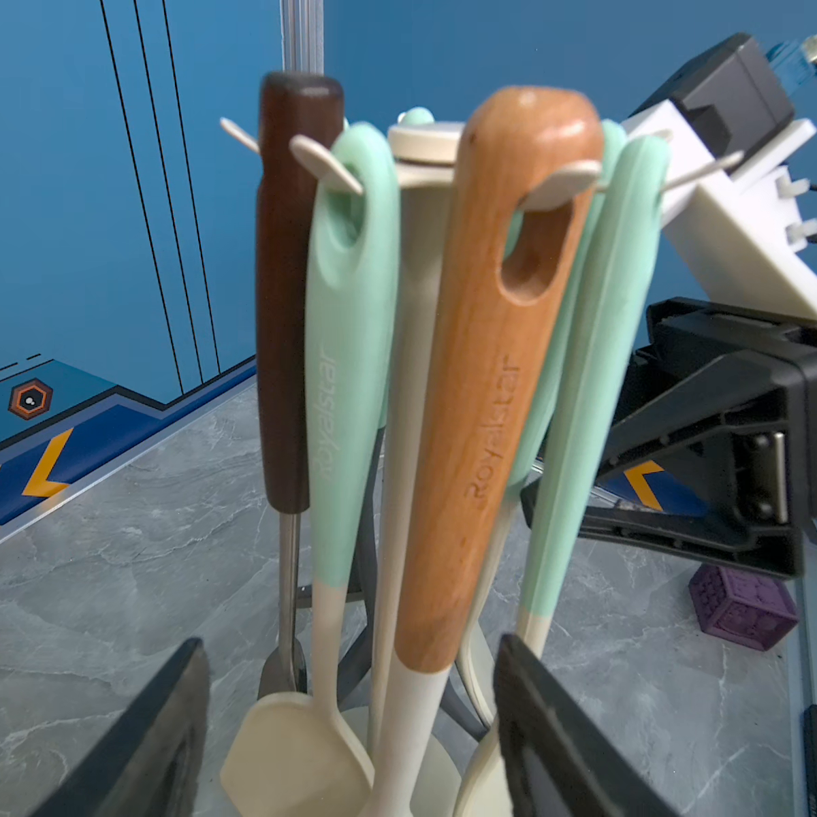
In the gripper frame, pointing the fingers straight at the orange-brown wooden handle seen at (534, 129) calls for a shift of 2.5 centimeters right and 9.1 centimeters up.
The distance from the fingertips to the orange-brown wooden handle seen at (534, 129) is 9.5 centimeters.
